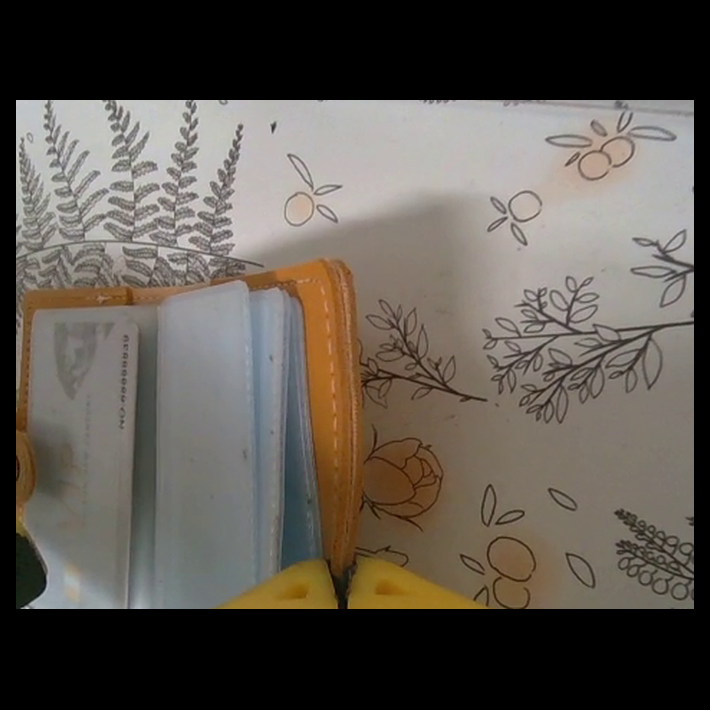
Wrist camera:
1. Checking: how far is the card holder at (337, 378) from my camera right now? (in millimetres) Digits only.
90
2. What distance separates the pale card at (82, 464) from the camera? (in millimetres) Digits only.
135
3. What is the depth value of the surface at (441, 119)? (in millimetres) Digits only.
113
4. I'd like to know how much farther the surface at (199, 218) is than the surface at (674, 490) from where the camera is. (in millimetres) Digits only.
60
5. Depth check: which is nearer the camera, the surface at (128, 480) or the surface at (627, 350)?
surface at (627, 350)
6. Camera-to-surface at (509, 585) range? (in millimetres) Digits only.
102
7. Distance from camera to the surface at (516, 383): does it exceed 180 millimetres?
nope
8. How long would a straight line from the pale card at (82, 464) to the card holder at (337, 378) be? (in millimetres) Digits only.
82
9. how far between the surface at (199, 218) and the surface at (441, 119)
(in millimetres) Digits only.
70
